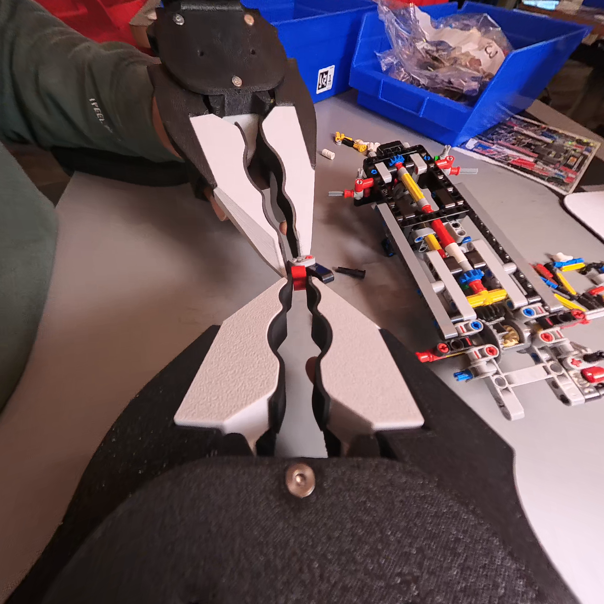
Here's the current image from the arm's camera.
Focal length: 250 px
> i need the depth for the point at (118,134)
Around 0.251 metres.
> How distant is the point at (258,395) from the point at (217,434)?
Around 0.013 metres.
> So is the point at (399,577) further from the camera than 0.09 metres, would you say? (Y/N)
N.
> Given the point at (470,199) and the point at (258,395), return the one closer to the camera.
The point at (258,395).
> Which one is more in the foreground, the point at (462,312) or the point at (364,292)?
The point at (462,312).
> How far does the point at (217,434) lie from the point of view of this shot?
Around 0.062 metres.
